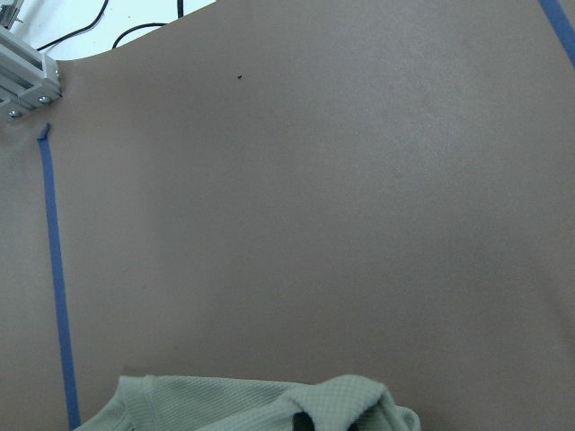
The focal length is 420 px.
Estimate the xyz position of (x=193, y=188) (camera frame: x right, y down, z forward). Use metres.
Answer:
(-0.072, -0.020, 0.316)

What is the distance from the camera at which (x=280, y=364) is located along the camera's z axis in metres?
0.267

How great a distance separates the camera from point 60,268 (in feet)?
1.087

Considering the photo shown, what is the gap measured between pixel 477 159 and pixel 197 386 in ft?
0.771

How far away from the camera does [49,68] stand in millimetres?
355

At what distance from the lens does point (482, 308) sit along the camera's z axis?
24.4 centimetres

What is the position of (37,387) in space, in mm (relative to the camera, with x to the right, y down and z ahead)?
(-189, 131, 312)

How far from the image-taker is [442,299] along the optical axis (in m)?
0.251

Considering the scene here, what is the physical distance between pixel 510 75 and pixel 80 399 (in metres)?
0.372

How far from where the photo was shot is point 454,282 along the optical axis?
0.251 meters

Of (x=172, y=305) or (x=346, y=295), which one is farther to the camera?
(x=172, y=305)

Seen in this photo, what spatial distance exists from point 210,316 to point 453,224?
0.172 metres

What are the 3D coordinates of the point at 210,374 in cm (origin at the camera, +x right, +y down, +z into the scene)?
(-5.2, 10.8, 27.8)

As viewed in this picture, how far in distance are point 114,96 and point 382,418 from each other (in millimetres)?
322

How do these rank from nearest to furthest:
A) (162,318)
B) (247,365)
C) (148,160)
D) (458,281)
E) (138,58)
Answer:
(458,281) → (247,365) → (162,318) → (148,160) → (138,58)

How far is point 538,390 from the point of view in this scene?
227 mm

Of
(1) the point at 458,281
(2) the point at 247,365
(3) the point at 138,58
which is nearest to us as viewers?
(1) the point at 458,281

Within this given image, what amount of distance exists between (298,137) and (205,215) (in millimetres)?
90

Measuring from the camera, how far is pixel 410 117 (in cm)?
28.2

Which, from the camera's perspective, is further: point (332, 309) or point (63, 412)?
point (63, 412)

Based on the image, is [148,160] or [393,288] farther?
[148,160]

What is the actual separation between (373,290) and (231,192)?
123 millimetres

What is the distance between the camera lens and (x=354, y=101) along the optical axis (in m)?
0.296
